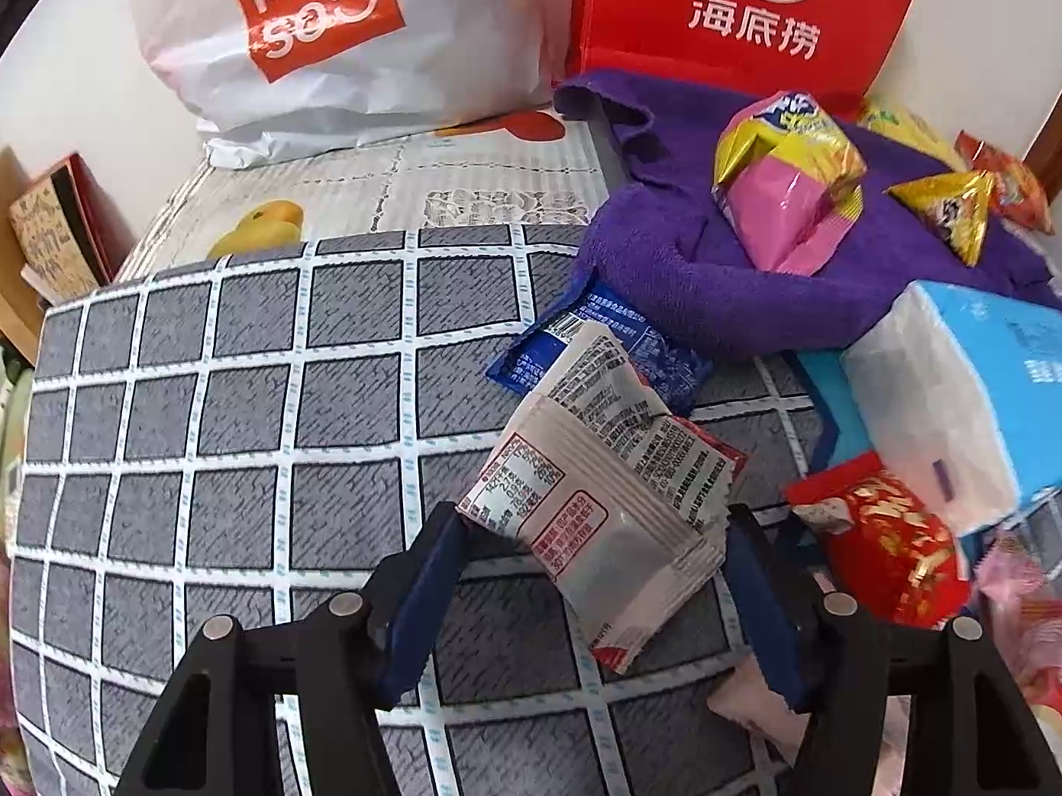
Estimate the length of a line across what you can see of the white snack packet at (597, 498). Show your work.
True size: about 4.8 cm
Edge pixels: (536, 557), (678, 422)
Apparent size = sqrt((678 - 536)^2 + (557 - 422)^2) = 196 px
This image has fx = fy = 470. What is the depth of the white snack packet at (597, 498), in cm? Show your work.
Distance = focal length * true size / apparent size = 470 * 4.8 / 196 = 11.5 cm
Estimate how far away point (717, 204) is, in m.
0.224
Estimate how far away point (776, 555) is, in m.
0.087
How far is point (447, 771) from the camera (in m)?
0.084
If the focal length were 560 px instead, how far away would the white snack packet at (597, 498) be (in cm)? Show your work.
Distance = focal length * true size / apparent size = 560 * 4.8 / 196 = 13.7 cm
